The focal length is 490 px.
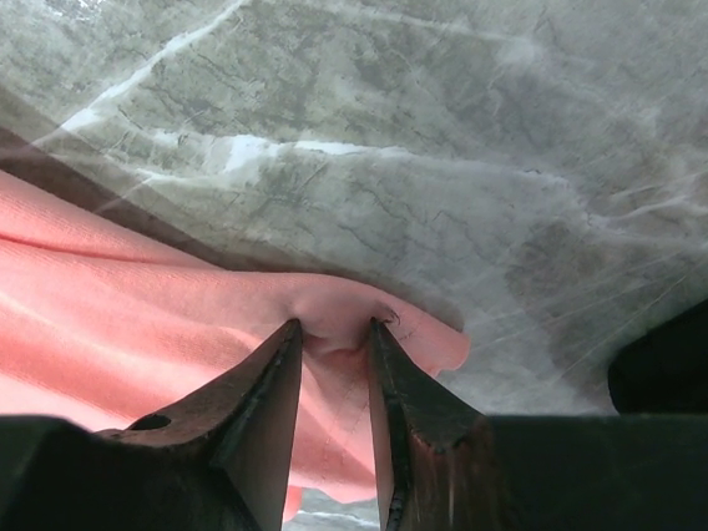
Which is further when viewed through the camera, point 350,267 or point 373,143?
point 350,267

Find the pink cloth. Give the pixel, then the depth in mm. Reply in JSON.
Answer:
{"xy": [94, 313], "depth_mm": 141}

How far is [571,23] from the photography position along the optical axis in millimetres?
101

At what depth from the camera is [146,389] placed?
0.532 ft

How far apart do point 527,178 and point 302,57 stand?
62 mm

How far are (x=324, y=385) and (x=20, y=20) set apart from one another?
12.4 cm

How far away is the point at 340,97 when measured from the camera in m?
0.109

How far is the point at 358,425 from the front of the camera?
172 millimetres

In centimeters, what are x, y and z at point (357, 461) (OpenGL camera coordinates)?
(0.1, -7.3, -18.0)

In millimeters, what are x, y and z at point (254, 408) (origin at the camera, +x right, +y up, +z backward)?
(-17, -25, -84)

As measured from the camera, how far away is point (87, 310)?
5.52 inches

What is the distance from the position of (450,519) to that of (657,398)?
0.431 ft

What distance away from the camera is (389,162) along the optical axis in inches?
4.69

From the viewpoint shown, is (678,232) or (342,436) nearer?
(678,232)

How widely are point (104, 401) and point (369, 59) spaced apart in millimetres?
137

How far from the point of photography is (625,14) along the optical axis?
100mm

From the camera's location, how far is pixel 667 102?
0.367ft
